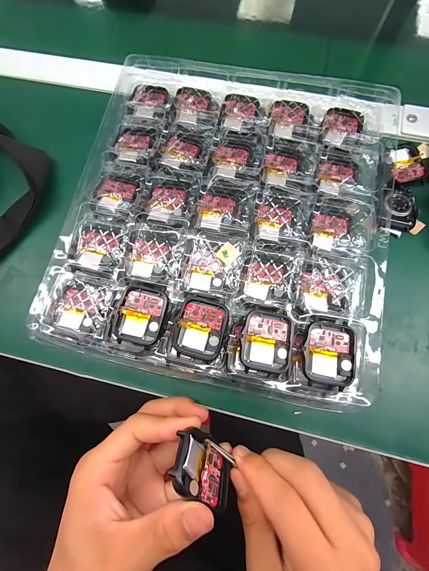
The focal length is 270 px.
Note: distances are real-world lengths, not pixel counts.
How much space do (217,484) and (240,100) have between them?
326mm

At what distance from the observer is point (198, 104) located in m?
0.271

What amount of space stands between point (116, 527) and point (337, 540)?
0.411 ft

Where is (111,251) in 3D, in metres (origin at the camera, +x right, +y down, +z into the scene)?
(-0.088, -0.029, 0.229)

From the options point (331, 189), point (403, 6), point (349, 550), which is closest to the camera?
point (349, 550)

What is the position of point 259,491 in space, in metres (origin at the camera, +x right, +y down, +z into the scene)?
(0.027, 0.123, 0.160)

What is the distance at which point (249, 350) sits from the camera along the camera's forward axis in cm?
20.2

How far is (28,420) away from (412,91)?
2.998 ft

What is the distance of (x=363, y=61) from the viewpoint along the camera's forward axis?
613 mm

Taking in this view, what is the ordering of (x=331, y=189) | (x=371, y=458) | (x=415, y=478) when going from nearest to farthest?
(x=331, y=189)
(x=415, y=478)
(x=371, y=458)

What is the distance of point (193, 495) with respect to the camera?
151 millimetres

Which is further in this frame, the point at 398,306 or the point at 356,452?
the point at 356,452

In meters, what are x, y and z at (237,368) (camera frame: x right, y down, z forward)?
(0.018, 0.065, 0.208)

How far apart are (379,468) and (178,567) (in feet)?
2.792

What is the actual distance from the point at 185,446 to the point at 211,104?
0.996ft

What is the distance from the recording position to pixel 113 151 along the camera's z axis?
25.5cm

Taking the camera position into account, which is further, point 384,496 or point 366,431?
point 384,496

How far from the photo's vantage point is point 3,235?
261mm

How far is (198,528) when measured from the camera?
0.465 ft

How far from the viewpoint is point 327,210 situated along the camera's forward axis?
0.227 m

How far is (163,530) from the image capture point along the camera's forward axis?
0.145 m

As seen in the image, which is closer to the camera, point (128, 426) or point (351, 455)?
point (128, 426)

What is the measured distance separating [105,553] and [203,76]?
0.384 metres
